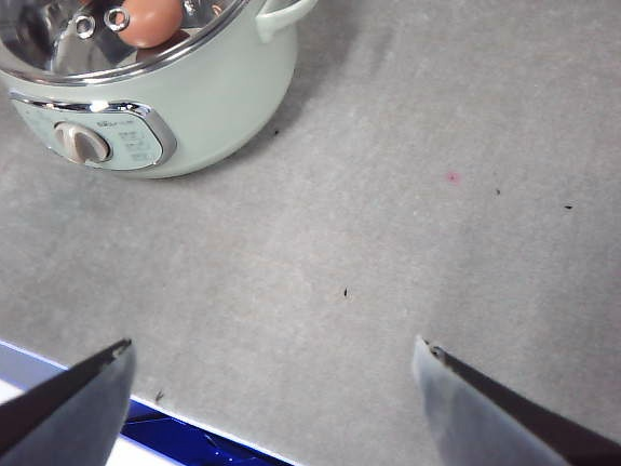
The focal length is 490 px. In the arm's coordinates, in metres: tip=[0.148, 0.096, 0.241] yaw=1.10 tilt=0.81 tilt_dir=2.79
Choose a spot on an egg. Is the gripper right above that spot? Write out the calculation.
Egg: pixel (145, 18)
Where the gripper would land: (320, 431)
Offset right in the image ≈ -0.126 m
Offset up in the image ≈ 0.294 m
Image right, in the arm's axes = (cos(yaw), sin(yaw)) = (cos(1.10), sin(1.10)) = (0.454, 0.891)
Image up, in the arm's axes = (-sin(yaw), cos(yaw)) = (-0.891, 0.454)
Move = offset right × image right + offset up × image up = -0.126 × (0.454, 0.891) + 0.294 × (-0.891, 0.454) = (-0.319, 0.021) m
New position = tip + move = (0.148, 0.096) + (-0.319, 0.021) = (-0.171, 0.117) m
Length of the move = √((-0.319)² + 0.021²) = 0.320 m
Lined up (within 0.02 m)? 0.320 ≥ 0.02, so no
